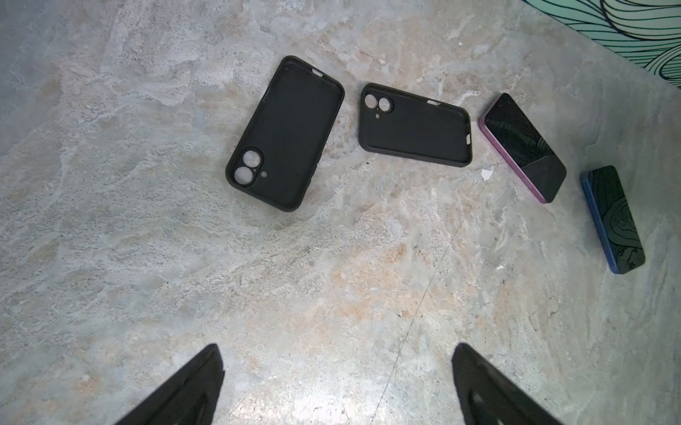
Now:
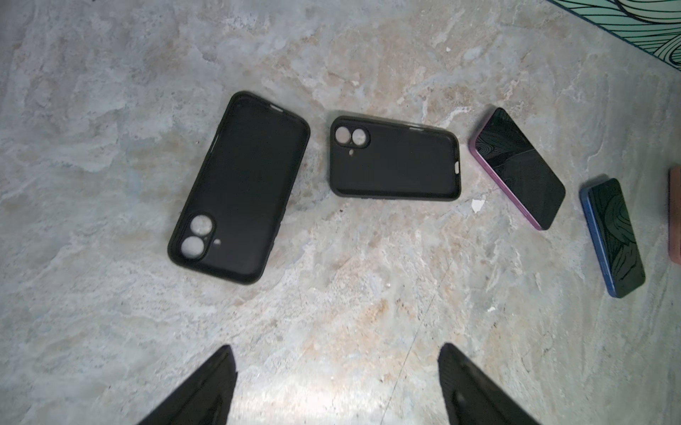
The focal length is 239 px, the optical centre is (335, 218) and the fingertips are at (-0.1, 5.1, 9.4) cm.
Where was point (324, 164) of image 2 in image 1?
[354, 123]
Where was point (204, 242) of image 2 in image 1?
[253, 172]
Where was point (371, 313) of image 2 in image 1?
[391, 254]
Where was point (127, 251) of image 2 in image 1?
[190, 172]
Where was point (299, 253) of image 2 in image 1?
[331, 194]
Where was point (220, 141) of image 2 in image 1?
[271, 93]
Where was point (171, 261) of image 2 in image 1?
[225, 184]
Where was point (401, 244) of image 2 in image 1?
[419, 199]
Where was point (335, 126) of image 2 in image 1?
[365, 92]
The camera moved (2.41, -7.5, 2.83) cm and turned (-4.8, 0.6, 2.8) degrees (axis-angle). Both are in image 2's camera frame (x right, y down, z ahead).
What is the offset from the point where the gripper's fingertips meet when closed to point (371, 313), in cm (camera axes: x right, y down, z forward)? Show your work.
Same point in image 1: (391, 254)
Lens distortion: small
Without the rotation = (391, 254) rotated by (4.8, -0.6, -2.8) degrees = (389, 231)
Shift in y = 231 - 313 = -82 px
Pixels from centre = 231 - 218 = 13 px
Depth = (focal length · move down - pixels from centre · move ahead) / shift = (239 · (-7.5) - 13 · 2.83) / (-82) = (-1792.5 - 36.79) / (-82) = -1829.29 / (-82) = 22.3 cm
Right of the camera ≈ 3.3 cm
Down from the camera ≈ 8.3 cm
From the fingertips = (right, down, depth) - fingertips = (3.3, 8.3, 22.3) - (-0.1, 5.1, 9.4) = (3.4, 3.2, 12.9) cm
Is that point where the fingertips would close? no
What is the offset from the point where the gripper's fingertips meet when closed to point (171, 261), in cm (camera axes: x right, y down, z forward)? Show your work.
Same point in image 1: (225, 184)
Lens distortion: small
Without the rotation = (225, 184) rotated by (4.8, -0.6, -2.8) degrees = (218, 169)
Shift in y = 169 - 261 = -92 px
Pixels from centre = 169 - 218 = -49 px
Depth = (focal length · move down - pixels from centre · move ahead) / shift = (239 · (-7.5) - (-49) · 2.83) / (-92) = (-1792.5 - (-138.67)) / (-92) = -1653.83 / (-92) = 18.0 cm
Right of the camera ≈ -12.4 cm
Down from the camera ≈ 3.0 cm
From the fingertips = (right, down, depth) - fingertips = (-12.4, 3.0, 18.0) - (-0.1, 5.1, 9.4) = (-12.3, -2.1, 8.6) cm
Is that point where the fingertips would close? no
